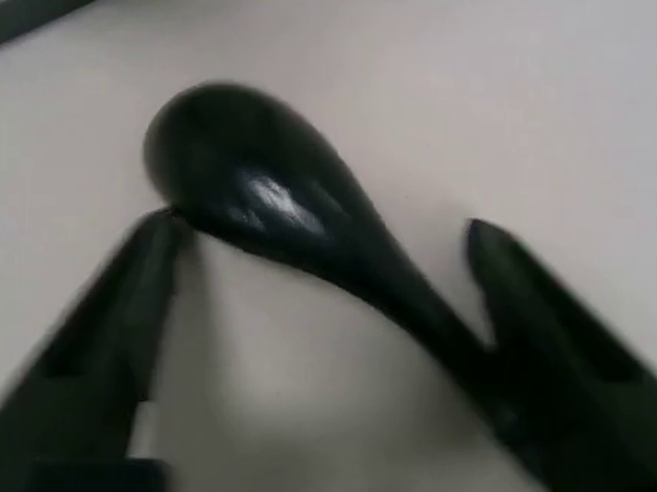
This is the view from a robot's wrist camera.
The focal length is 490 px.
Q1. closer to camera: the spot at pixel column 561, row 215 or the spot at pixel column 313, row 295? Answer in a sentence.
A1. Comparing the spot at pixel column 561, row 215 and the spot at pixel column 313, row 295, the smaller distance from the camera belongs to the spot at pixel column 313, row 295.

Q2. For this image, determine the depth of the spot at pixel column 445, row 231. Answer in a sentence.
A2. The distance between the lens and the spot at pixel column 445, row 231 is 6.4 inches.

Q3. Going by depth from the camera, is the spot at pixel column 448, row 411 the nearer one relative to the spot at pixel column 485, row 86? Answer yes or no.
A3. Yes

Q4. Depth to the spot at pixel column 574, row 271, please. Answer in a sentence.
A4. The distance between the camera and the spot at pixel column 574, row 271 comes out to 6.6 inches.

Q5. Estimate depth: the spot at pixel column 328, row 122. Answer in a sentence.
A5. Along the camera's viewing axis, the spot at pixel column 328, row 122 is 6.5 inches out.

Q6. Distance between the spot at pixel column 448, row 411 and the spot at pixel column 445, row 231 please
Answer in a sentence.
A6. Measured point to point, the spot at pixel column 448, row 411 and the spot at pixel column 445, row 231 are 2.2 inches apart.

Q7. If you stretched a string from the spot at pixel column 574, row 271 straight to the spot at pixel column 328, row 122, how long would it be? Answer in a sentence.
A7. The spot at pixel column 574, row 271 and the spot at pixel column 328, row 122 sit about 3.8 inches from each other.

